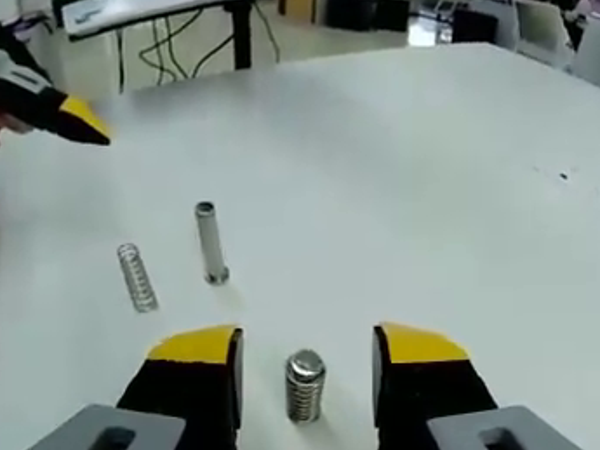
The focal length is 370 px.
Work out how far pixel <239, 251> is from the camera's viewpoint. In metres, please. 0.258 metres.
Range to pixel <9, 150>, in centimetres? 36.7 centimetres.
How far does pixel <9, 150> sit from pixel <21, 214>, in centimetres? 17.6 centimetres.
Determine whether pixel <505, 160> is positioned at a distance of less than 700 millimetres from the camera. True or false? True.
